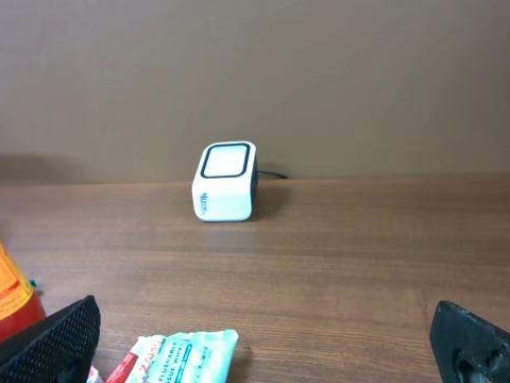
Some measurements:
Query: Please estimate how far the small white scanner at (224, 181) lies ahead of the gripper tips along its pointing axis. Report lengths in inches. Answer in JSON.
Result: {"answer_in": 15.6}
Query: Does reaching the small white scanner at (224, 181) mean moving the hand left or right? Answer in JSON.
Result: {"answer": "left"}
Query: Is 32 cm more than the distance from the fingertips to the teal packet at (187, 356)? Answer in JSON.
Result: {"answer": true}
